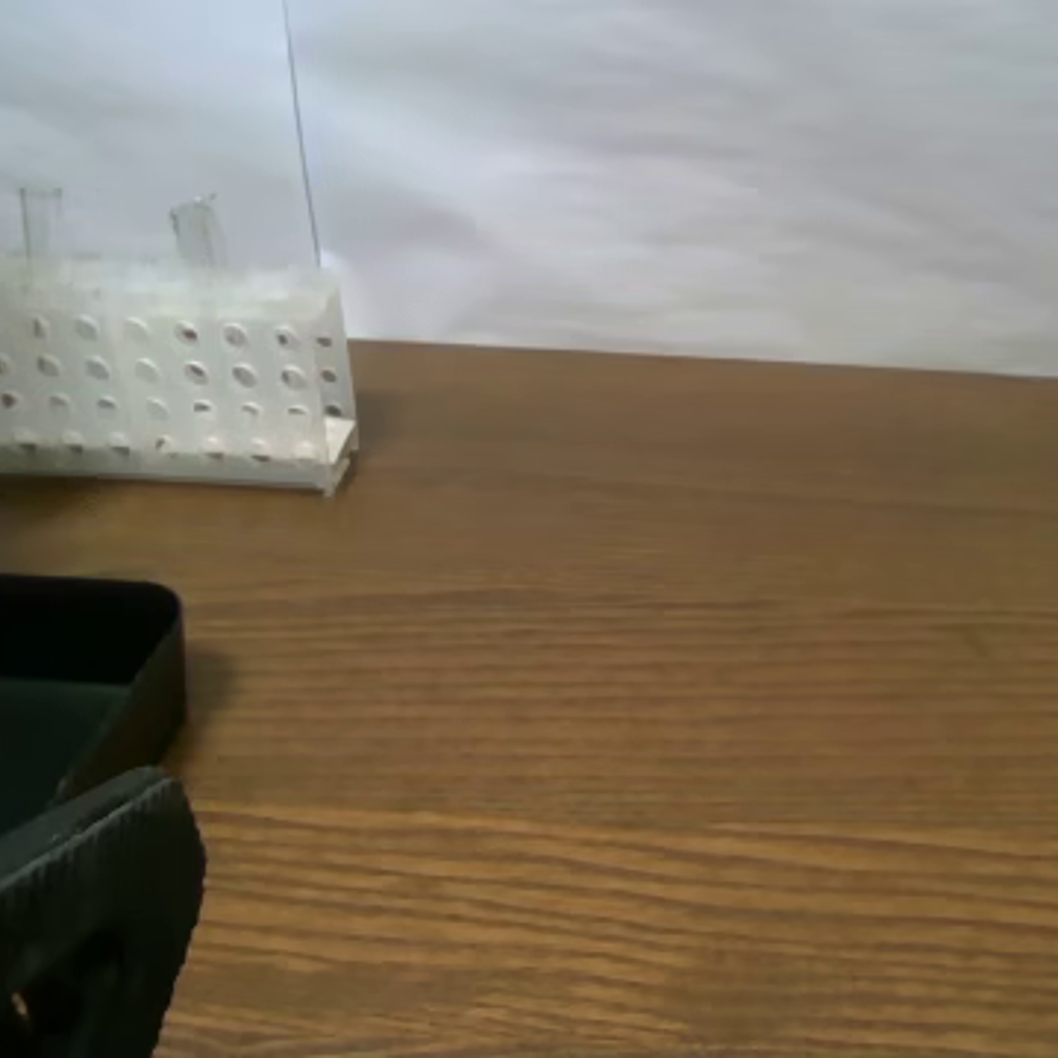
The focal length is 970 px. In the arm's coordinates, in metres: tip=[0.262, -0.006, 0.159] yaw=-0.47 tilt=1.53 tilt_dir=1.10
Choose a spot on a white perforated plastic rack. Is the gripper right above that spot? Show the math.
White perforated plastic rack: at (130, 368)
Going straight down, the gripper lands: below the image
Offset right in the image ≈ -0.242 m
Offset up in the image ≈ 0.339 m
Image right, in the arm's axes = (cos(yaw), sin(yaw)) = (cos(-0.47), sin(-0.47)) = (0.892, -0.453)
Image up, in the arm's axes = (-sin(yaw), cos(yaw)) = (0.453, 0.892)
Move = offset right · image right + offset up · image up = -0.242 · (0.892, -0.453) + 0.339 · (0.453, 0.892) = (-0.062, 0.412) m
New position = tip + move = (0.262, -0.006) + (-0.062, 0.412) = (0.200, 0.406) m
Length of the move = √((-0.062)² + 0.412²) = 0.417 m
Lined up (within 0.02 m)? 0.417 ≥ 0.02, so no
